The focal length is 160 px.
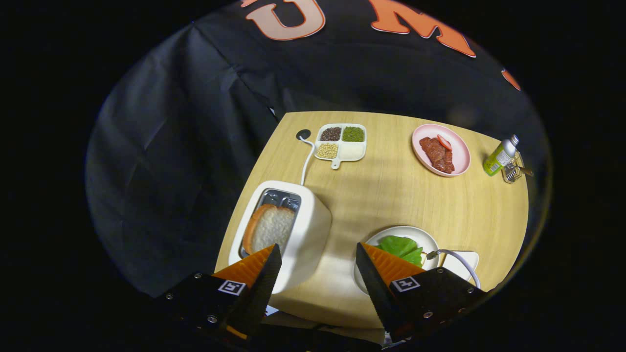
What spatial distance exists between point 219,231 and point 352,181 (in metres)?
0.828

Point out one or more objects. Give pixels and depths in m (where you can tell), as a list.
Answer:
- divided dish (341, 141): 0.474 m
- toaster (308, 229): 0.230 m
- pink plate (459, 151)
- bread slice (269, 227): 0.197 m
- leafy greens (401, 245): 0.288 m
- white plate (430, 239): 0.270 m

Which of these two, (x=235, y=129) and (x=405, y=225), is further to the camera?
(x=235, y=129)

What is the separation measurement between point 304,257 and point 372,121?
528mm

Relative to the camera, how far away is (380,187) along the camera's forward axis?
1.291 ft

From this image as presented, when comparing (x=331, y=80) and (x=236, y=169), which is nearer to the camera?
(x=331, y=80)

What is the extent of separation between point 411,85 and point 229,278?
2.162 feet

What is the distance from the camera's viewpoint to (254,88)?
637 mm

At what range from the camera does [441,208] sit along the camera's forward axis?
1.045 ft

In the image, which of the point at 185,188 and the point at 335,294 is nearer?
the point at 335,294

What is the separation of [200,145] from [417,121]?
0.940m

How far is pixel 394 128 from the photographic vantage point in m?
0.470

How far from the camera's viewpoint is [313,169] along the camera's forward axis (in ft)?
1.546

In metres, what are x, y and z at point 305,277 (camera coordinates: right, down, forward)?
(-0.025, 0.219, 0.269)

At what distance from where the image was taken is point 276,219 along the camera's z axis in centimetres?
21.0

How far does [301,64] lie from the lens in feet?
1.585

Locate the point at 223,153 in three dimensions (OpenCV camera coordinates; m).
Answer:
(-0.492, -0.175, 0.726)

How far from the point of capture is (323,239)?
0.329 meters
